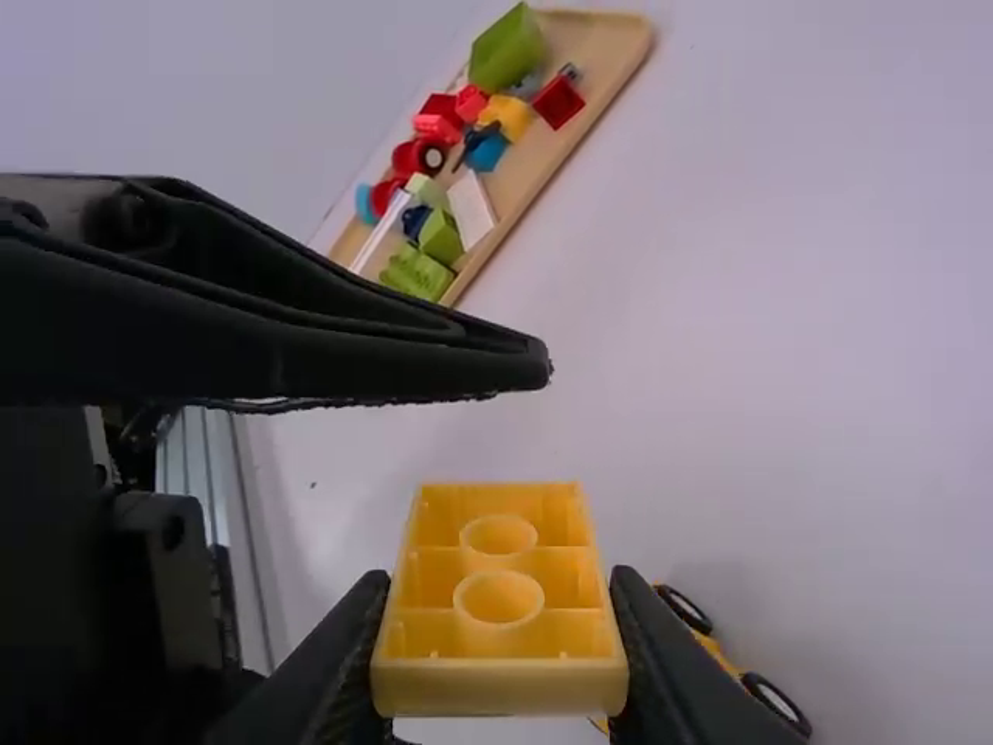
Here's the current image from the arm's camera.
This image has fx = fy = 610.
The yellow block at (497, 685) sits 7 centimetres from the camera.
